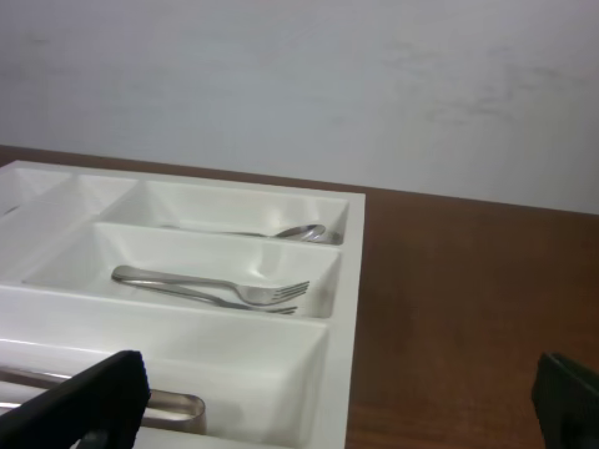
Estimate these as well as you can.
Question: What distance lies between the silver fork located at (255, 294) and the tips of the gripper? (in centimetres) Round it. Spell it out.
Answer: Twenty-nine centimetres

